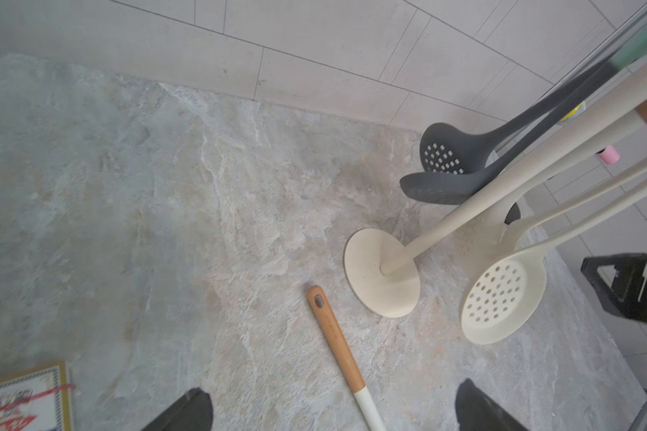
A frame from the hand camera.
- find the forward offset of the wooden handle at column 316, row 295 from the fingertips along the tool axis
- 199 mm
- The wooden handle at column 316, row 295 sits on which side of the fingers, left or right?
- Left
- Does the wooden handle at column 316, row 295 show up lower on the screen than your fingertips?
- No
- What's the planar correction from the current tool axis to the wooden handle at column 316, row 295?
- Left 24 mm, down 106 mm
